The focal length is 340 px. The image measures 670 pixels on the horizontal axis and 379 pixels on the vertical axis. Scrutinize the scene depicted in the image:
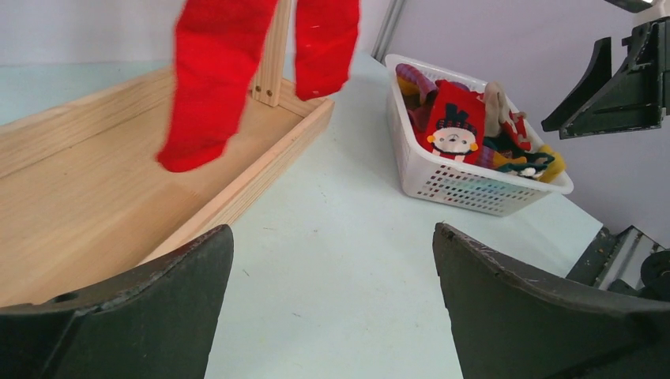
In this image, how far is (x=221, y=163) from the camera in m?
0.460

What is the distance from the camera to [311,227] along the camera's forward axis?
0.433m

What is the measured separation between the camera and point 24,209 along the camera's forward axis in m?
0.334

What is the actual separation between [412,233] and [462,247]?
36.9 centimetres

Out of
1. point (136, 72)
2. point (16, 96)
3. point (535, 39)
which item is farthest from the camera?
point (535, 39)

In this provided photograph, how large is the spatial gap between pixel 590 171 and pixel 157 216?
2.597 ft

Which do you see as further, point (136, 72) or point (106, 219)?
point (136, 72)

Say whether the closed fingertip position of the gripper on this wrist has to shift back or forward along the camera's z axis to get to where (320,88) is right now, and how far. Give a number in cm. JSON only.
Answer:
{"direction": "forward", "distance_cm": 16.4}

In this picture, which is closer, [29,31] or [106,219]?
[106,219]

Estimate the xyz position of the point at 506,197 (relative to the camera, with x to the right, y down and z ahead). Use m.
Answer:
(0.254, 0.009, 0.504)

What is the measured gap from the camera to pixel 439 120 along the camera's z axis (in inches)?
19.66

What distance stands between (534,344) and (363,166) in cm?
48.9

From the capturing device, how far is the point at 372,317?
36.5 centimetres

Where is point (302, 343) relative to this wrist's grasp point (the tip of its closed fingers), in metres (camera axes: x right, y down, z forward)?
(-0.032, 0.129, 0.174)

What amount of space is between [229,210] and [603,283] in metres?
0.564

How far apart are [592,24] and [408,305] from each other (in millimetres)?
638

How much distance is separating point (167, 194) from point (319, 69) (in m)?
0.235

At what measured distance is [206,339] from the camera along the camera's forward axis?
11.8 cm

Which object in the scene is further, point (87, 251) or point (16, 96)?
point (16, 96)

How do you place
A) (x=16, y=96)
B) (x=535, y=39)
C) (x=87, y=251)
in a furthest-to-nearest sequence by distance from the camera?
(x=535, y=39) > (x=16, y=96) > (x=87, y=251)

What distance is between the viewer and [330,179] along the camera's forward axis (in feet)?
1.675

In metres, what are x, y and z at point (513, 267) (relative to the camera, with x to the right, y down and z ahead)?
(0.049, 0.021, 0.094)

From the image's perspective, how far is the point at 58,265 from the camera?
30.5 cm

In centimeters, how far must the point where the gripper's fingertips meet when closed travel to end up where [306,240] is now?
27.2

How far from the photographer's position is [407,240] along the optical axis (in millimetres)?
463

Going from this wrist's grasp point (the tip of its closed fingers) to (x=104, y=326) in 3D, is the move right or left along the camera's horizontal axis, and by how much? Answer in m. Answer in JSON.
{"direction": "left", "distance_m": 0.045}

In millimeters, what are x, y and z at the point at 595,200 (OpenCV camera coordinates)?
(539, 21, 701)
